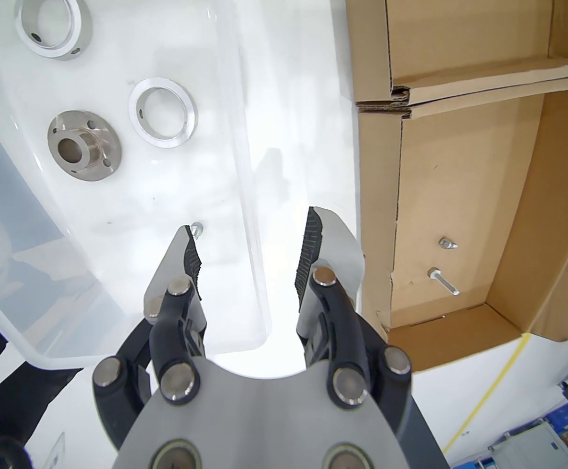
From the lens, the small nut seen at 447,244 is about 27 centimeters away.
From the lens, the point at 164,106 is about 17 centimeters away.
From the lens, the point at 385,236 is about 20 centimeters away.
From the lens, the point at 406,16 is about 16 centimeters away.
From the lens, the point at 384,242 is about 20 centimeters away.
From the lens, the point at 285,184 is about 22 centimeters away.
